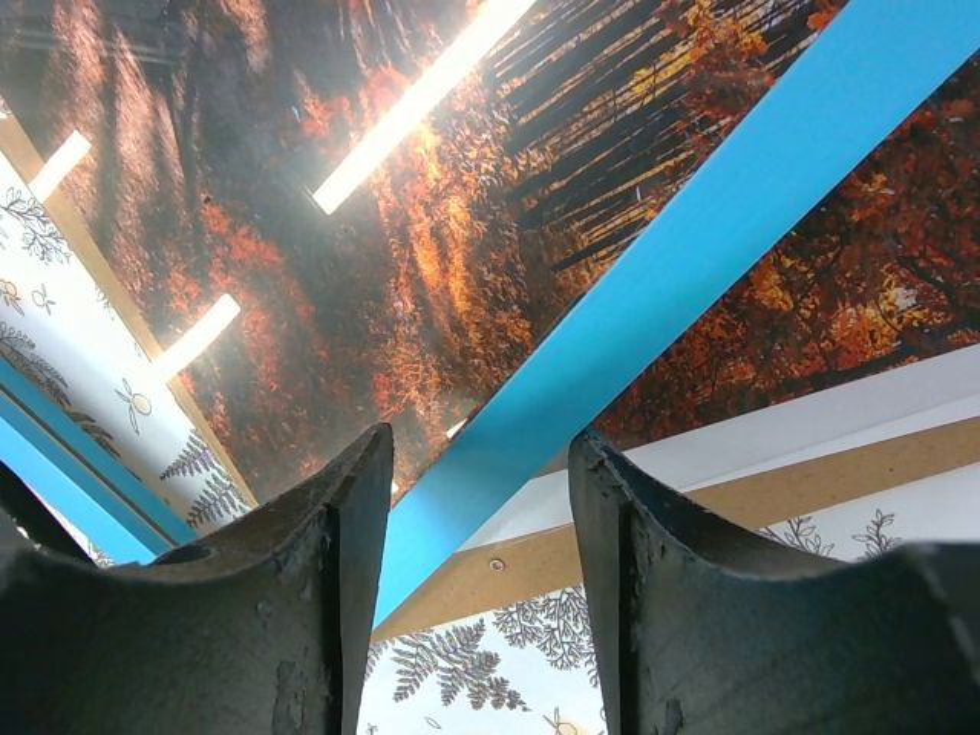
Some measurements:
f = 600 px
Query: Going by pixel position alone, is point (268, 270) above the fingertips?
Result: yes
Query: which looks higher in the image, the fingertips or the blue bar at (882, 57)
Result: the blue bar at (882, 57)
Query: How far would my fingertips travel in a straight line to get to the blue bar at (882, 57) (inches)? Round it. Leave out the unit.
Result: 4
